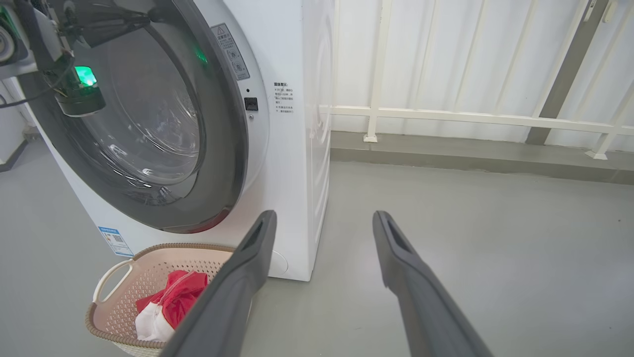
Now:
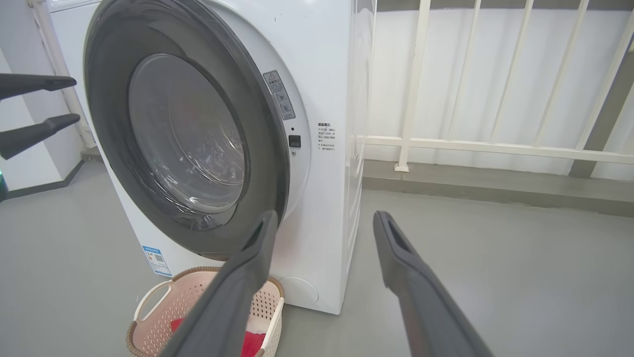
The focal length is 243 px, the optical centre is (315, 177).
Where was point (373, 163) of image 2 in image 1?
[342, 135]
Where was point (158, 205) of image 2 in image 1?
[108, 181]
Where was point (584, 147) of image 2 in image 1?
[540, 114]
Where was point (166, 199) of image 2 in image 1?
[115, 173]
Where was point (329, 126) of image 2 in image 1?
[285, 86]
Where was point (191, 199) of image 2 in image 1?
[144, 171]
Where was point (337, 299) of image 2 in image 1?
[306, 266]
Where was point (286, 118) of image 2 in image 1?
[240, 78]
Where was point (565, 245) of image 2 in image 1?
[518, 206]
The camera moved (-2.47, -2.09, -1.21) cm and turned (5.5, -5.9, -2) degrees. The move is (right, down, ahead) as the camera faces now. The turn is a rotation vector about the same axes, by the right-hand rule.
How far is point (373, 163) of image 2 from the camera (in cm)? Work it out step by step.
In image 1: (342, 135)
Lens distortion: small
With the camera's turn undone = (342, 135) rotated by (-5.5, 5.9, 2) degrees = (368, 160)
Parallax in x = 368 - 373 = -5 px, too small to triangulate
Depth by eye ≈ 139.7 cm
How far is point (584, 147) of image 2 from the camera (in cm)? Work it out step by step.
In image 1: (540, 114)
Lens distortion: too large to triangulate
Depth by eye ≈ 113.1 cm
